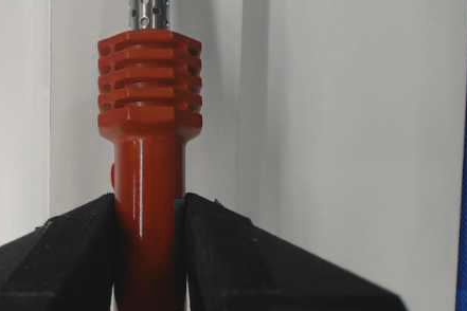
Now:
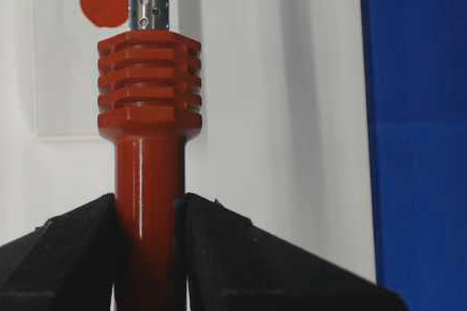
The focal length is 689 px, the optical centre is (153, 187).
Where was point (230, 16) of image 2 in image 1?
[299, 167]
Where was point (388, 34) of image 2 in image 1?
out of view
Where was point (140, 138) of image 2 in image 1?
moved
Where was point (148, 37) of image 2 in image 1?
moved
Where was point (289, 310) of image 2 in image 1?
on the gripper
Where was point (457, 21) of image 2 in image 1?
out of view
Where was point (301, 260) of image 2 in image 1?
on the gripper
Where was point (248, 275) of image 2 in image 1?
on the gripper
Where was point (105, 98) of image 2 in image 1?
on the gripper
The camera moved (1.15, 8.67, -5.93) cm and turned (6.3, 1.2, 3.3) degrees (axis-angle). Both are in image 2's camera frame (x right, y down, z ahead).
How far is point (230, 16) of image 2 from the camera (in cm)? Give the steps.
Same point in image 1: (299, 167)
Lens distortion: small
Corrected for the turn = (299, 167) rotated by (-6.3, -1.2, -3.3) degrees = (285, 235)
Disparity in y = 235 - 16 = 219 px
Pixels from centre = 235 - 187 = 48 px
Depth = (focal length * move down - pixels from centre * move ahead) / disparity = (689 * 8.67 - 48 * (-5.93)) / 219 = (5973.63 - (-284.64)) / 219 = 6258.27 / 219 = 28.6 cm
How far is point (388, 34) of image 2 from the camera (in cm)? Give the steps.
Same point in image 1: out of view, so can't triangulate
Depth by eye: about 30.6 cm
